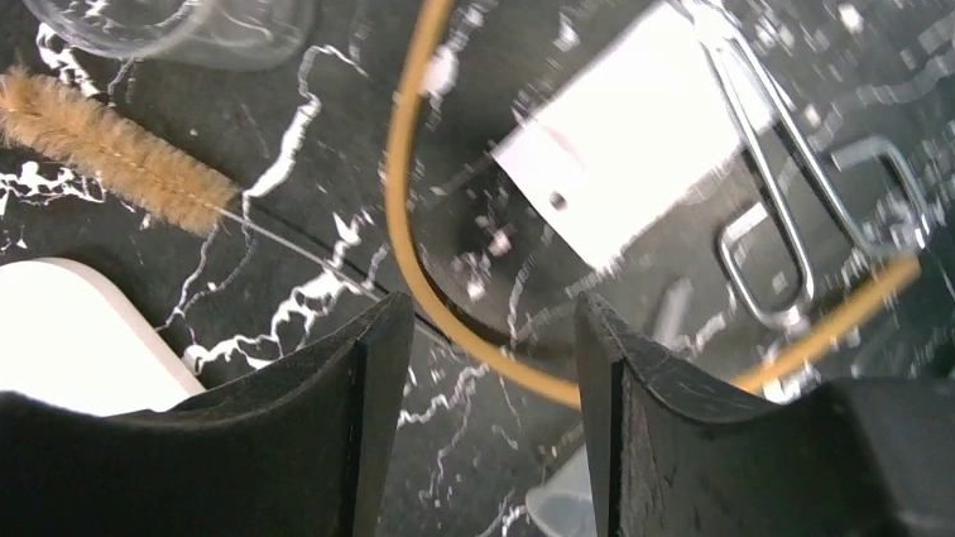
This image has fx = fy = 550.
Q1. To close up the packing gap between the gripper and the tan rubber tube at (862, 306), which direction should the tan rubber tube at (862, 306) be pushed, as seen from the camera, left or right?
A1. left

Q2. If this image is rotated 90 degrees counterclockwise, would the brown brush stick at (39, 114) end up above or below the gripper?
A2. below

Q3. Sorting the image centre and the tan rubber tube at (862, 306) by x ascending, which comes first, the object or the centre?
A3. the centre

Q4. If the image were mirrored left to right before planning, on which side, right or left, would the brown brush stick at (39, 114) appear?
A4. right

